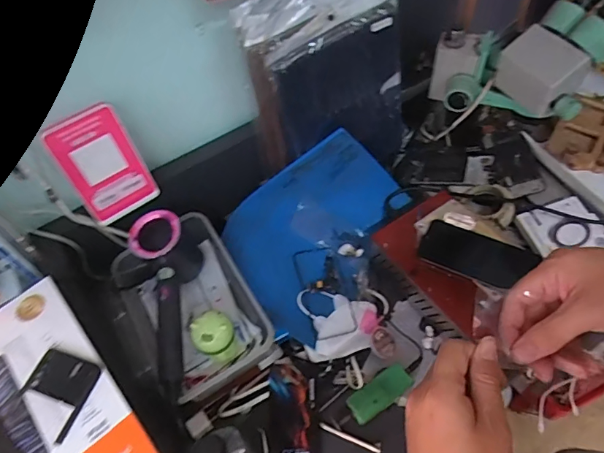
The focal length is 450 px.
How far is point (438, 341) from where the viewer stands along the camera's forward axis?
70.8 cm

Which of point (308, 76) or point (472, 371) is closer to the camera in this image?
point (472, 371)

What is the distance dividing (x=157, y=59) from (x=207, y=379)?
0.463 m

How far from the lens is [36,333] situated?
516 mm

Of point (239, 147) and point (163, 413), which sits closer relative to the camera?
point (163, 413)

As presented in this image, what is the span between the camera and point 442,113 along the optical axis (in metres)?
0.882

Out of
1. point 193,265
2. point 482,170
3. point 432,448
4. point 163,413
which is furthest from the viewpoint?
point 482,170

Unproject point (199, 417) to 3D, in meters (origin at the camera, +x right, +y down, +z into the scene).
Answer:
(-0.148, 0.274, 0.652)

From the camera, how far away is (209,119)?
730 millimetres

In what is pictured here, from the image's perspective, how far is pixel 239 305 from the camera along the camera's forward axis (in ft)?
2.251

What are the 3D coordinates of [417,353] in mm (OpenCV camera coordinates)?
(176, 194, 693)

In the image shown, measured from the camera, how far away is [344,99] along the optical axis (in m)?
0.733

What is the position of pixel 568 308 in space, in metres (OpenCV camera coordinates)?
(0.207, 0.064, 0.353)

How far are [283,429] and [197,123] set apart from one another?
0.481m

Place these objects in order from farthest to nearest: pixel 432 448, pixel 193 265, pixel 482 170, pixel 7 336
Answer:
pixel 482 170, pixel 193 265, pixel 7 336, pixel 432 448

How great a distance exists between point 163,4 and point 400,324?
0.583 m

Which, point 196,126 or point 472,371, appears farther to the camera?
point 196,126

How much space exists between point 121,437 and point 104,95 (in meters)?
0.474

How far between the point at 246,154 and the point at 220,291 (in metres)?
0.226

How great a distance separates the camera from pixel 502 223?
770 mm

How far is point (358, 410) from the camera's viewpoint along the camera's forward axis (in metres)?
0.634

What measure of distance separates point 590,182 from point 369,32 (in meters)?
0.472

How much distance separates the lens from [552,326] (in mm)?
359
